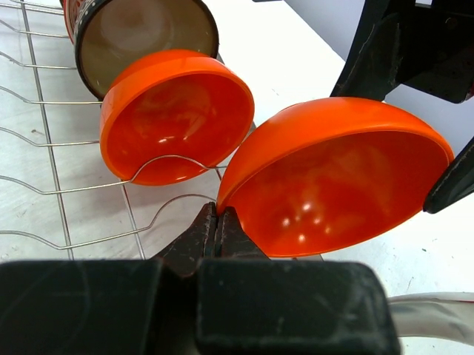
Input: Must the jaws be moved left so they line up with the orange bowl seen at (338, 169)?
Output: no
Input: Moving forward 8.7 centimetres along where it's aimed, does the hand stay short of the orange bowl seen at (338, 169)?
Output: no
